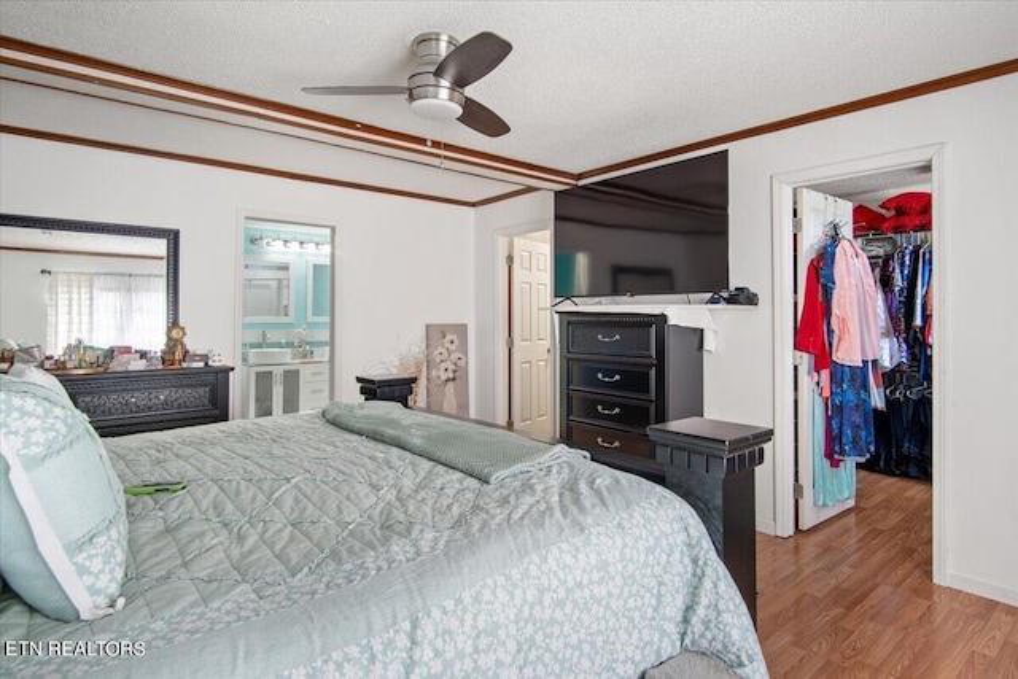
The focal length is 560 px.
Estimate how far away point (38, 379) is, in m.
1.39
